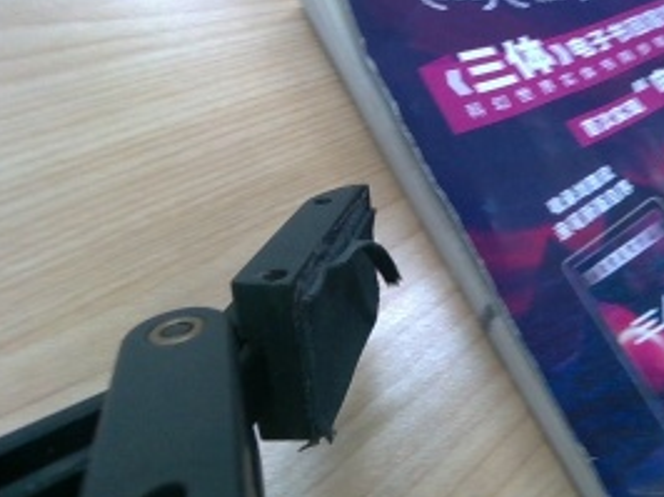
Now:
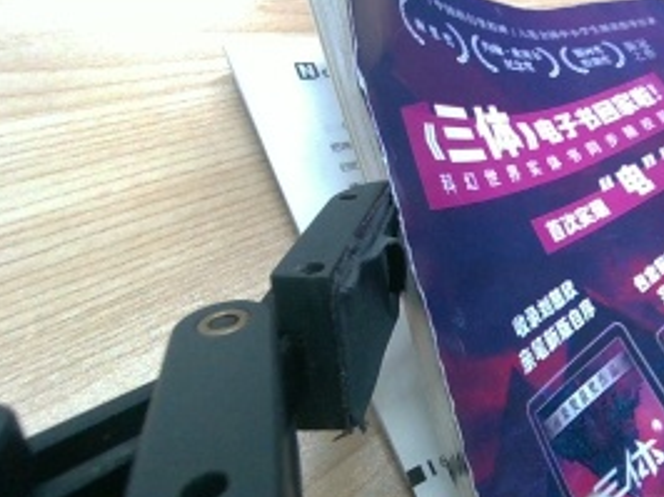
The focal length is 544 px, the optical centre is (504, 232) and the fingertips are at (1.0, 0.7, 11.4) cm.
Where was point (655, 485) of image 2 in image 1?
out of view
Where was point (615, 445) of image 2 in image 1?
[652, 292]
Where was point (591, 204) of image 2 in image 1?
[626, 103]
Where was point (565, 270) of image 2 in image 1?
[601, 159]
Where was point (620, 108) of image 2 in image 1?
[650, 22]
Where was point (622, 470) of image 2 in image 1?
[660, 311]
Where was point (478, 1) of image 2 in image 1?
out of view
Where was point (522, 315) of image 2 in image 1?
[558, 197]
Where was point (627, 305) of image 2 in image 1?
out of view
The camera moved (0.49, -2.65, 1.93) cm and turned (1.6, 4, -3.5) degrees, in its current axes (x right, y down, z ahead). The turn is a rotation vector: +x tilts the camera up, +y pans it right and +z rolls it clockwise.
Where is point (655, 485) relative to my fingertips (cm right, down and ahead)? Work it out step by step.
Same point in image 1: out of view, so can't triangulate
Depth: about 11.9 cm
Right of the camera = (x - centre x) * depth / focal length = (655 - 504) * 11.9 / 544 = 3.3 cm
Down from the camera = (y - centre y) * depth / focal length = (485 - 232) * 11.9 / 544 = 5.5 cm
From the fingertips = (right, down, depth) - fingertips = (3.3, 5.5, 11.9) - (1.0, 0.7, 11.4) = (2.3, 4.8, 0.5) cm
Would closing now pinch that exact spot? no
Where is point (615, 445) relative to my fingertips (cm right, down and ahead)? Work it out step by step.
Same point in image 1: (652, 292)
Lens distortion: small
Without the rotation = (652, 292) rotated by (-1.6, -4, 3.5) degrees = (608, 314)
Parallax in y = 314 - 445 = -131 px
Pixels from centre = 314 - 232 = 82 px
Depth = (focal length * move down - pixels from centre * move ahead) / parallax = (544 * (-2.65) - 82 * 1.93) / (-131) = (-1441.6 - 158.26) / (-131) = -1599.86 / (-131) = 12.2 cm
Right of the camera = (x - centre x) * depth / focal length = (615 - 504) * 12.2 / 544 = 2.5 cm
Down from the camera = (y - centre y) * depth / focal length = (445 - 232) * 12.2 / 544 = 4.8 cm
From the fingertips = (right, down, depth) - fingertips = (2.5, 4.8, 12.2) - (1.0, 0.7, 11.4) = (1.5, 4.1, 0.8) cm
Would closing now pinch that exact spot? no
